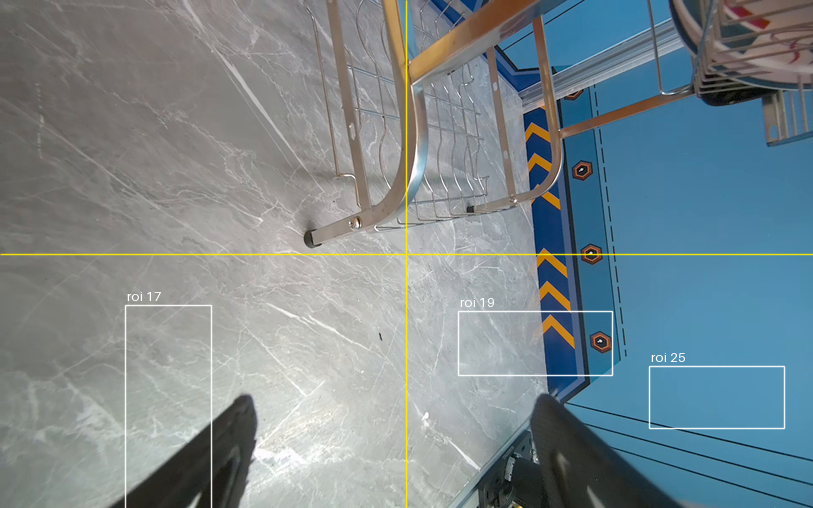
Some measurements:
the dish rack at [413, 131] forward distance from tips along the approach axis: 11cm
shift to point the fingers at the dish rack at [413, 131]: 1cm to the right and 7cm up
